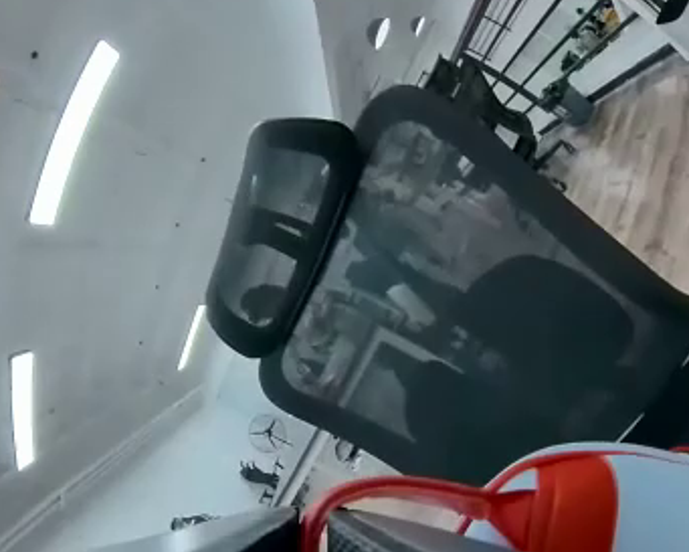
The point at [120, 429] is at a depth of 3.4 m.
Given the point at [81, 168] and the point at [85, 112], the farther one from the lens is the point at [81, 168].
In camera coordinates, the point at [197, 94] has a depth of 3.6 m.
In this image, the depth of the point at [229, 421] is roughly 5.4 m.
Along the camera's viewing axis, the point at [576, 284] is 0.3 m out.
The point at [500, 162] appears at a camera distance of 0.4 m.
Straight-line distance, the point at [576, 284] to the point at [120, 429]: 5.2 m.
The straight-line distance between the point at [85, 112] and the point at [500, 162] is 2.3 m.
